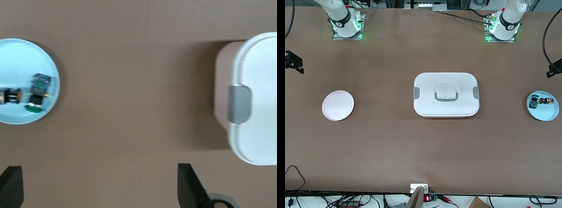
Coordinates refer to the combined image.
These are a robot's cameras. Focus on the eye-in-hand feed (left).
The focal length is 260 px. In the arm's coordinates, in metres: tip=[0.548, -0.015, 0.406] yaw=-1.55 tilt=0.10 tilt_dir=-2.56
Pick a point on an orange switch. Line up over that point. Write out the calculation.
Orange switch: pixel (1, 97)
Where the gripper would land: (103, 66)
Error right in the image ~ -0.208 m
Error up in the image ~ -0.051 m
Image right, in the arm's axes = (cos(yaw), sin(yaw)) = (cos(-1.55), sin(-1.55)) = (0.021, -1.000)
Image up, in the arm's axes = (-sin(yaw), cos(yaw)) = (1.000, 0.021)
Move = error right * image right + error up * image up = -0.208 * (0.021, -1.000) + (-0.051) * (1.000, 0.021) = (-0.055, 0.207) m
Target = tip + move = (0.548, -0.015) + (-0.055, 0.207) = (0.493, 0.192) m
Distance to move = sqrt((-0.055)**2 + 0.207**2) = 0.214 m
Lined up before the move (within 0.02 m)? 0.214 >= 0.02, so no
